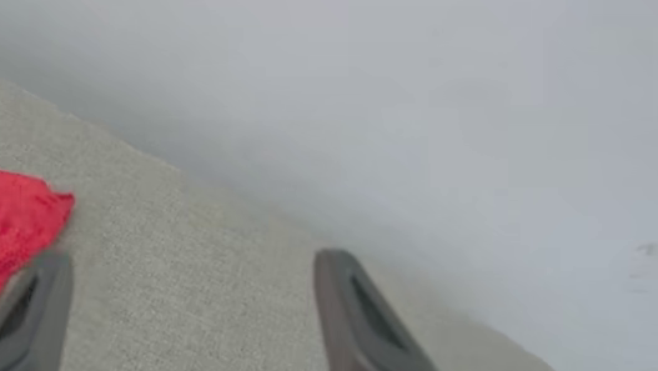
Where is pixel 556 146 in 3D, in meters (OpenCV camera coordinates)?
(0.169, -0.029, 0.520)

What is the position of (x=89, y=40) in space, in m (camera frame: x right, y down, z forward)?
(-0.227, -0.141, 0.560)

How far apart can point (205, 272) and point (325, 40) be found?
228 millimetres

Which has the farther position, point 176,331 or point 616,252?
point 616,252

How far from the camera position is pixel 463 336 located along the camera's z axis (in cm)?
45.2

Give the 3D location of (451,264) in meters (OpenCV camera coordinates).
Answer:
(0.115, 0.077, 0.632)

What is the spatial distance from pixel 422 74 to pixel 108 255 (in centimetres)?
28.6

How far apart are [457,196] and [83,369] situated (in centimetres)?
37.6

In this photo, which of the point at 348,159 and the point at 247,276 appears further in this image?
the point at 348,159

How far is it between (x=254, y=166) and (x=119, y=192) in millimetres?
238

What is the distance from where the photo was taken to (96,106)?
0.609 metres

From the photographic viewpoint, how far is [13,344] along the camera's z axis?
75 millimetres

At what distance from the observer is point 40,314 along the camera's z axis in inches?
3.21

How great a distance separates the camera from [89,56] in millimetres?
572

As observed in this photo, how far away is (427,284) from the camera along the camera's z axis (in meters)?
0.659

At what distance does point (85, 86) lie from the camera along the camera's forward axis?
1.961ft

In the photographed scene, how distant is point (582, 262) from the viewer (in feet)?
1.931

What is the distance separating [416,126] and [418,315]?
0.173 m

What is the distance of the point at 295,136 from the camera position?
575 millimetres

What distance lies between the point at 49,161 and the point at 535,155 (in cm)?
37.3
